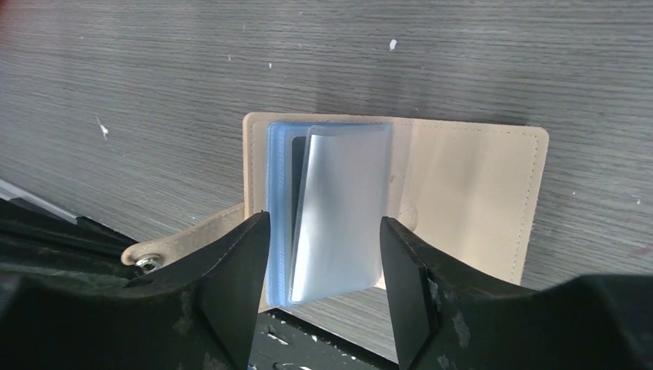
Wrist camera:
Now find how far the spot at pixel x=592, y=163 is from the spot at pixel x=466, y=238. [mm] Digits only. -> 65
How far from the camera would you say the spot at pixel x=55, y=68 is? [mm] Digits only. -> 325
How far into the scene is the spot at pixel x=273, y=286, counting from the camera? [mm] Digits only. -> 165
